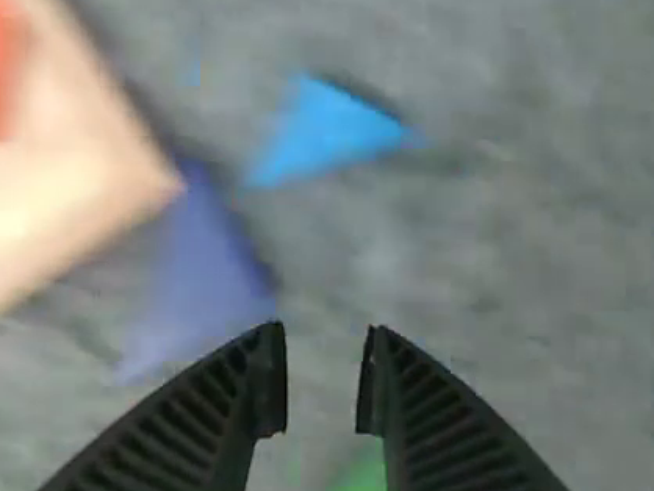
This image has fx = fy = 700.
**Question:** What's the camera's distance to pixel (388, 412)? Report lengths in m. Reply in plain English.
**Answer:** The camera sees pixel (388, 412) at a depth of 0.109 meters.

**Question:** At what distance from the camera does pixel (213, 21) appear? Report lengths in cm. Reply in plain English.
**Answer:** From where the picture was taken, pixel (213, 21) is about 19.6 centimeters away.

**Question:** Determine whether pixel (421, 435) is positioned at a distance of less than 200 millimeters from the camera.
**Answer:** Yes

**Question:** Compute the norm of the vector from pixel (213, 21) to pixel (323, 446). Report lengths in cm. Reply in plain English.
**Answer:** The segment joining pixel (213, 21) and pixel (323, 446) has a length of 12.5 centimeters.

